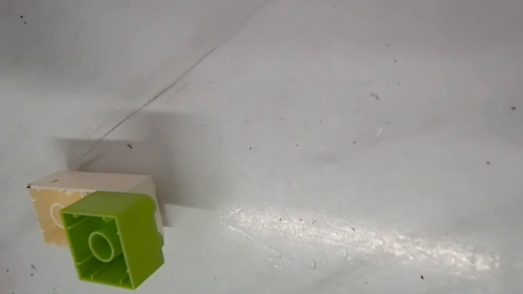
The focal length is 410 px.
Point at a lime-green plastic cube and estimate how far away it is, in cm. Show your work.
Pixel: (112, 229)
Edge pixels: (70, 249), (158, 231)
Size in the image = sqrt((158 - 70)^2 + (249 - 231)^2) = 90 px
Actual size ≈ 3.8 cm
Depth = focal length * actual size / size in the image = 410 * 3.8 / 90 = 17.3 cm
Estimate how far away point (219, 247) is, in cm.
19.8
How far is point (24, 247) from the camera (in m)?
0.26
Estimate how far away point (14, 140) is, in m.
0.23
